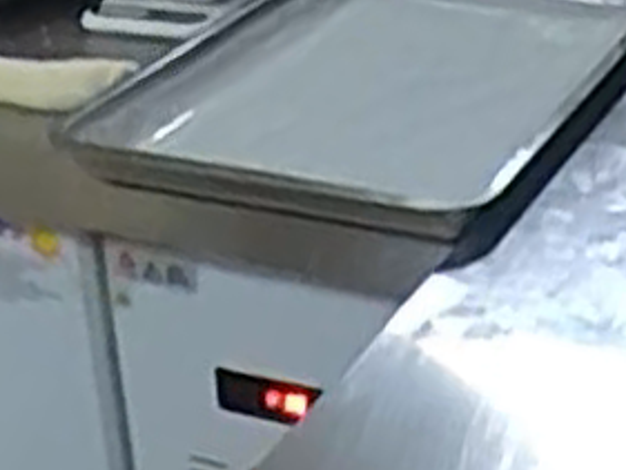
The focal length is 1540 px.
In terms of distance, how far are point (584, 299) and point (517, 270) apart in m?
0.069

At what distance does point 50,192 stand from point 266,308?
0.698ft

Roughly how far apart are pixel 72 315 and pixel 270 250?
253 mm

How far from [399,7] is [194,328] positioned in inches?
17.50

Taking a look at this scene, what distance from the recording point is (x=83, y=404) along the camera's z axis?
4.805 ft

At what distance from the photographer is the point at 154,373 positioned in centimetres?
140.0

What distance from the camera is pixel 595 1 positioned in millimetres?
1519

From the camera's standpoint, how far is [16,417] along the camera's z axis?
4.920 ft

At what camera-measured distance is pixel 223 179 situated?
1221 millimetres

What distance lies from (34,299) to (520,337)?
1.833 feet

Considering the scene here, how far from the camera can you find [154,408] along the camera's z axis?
1424mm

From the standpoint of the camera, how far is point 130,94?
1.347m

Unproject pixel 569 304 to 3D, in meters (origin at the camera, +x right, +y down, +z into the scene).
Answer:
(0.169, 0.046, 1.010)

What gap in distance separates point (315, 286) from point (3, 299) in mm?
340

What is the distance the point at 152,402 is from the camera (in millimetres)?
1421

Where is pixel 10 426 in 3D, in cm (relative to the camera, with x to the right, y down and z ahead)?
(-28.5, 18.1, 150.8)

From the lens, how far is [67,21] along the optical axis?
1580 mm

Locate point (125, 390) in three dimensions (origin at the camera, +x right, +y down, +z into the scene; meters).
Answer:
(-0.168, 0.141, 1.428)
